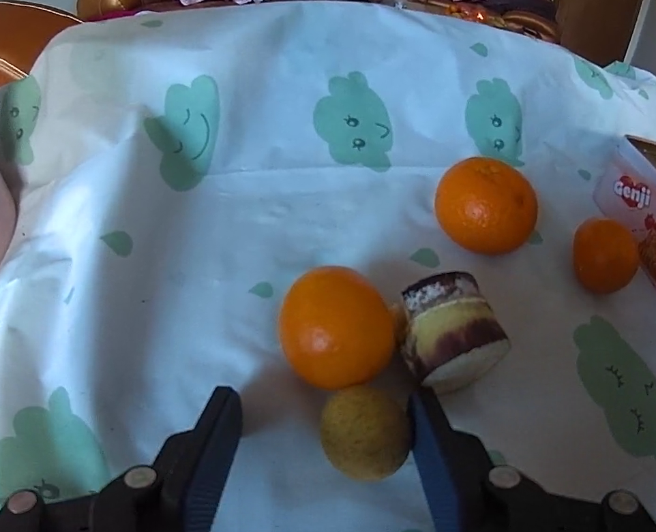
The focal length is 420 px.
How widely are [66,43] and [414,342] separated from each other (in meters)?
0.244

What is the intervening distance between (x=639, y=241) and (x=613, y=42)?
4.634 meters

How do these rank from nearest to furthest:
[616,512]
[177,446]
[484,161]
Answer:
[616,512]
[177,446]
[484,161]

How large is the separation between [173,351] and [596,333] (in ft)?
0.562

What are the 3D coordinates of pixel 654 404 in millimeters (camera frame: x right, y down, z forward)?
(138, 55, 128)

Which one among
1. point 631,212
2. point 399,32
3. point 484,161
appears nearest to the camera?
point 484,161

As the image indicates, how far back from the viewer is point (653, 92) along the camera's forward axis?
267 mm

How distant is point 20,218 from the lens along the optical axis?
0.594ft

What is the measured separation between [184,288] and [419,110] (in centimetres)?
17.1

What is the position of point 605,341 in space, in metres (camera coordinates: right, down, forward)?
(0.121, 0.031, 0.151)

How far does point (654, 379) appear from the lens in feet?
0.449

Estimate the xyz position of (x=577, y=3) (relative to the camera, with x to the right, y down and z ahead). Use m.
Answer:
(2.473, -2.679, 2.997)

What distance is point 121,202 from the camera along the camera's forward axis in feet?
0.517

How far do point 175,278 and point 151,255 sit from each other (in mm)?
15

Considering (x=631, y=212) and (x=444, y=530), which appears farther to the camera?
(x=631, y=212)

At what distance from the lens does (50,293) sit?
5.33 inches

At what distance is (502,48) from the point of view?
0.807ft

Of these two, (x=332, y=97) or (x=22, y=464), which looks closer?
(x=22, y=464)

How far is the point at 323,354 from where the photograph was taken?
115mm

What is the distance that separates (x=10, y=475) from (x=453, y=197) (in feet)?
0.626

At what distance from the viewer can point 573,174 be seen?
24.0cm

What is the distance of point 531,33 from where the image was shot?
2.613 m

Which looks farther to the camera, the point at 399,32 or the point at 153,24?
the point at 399,32
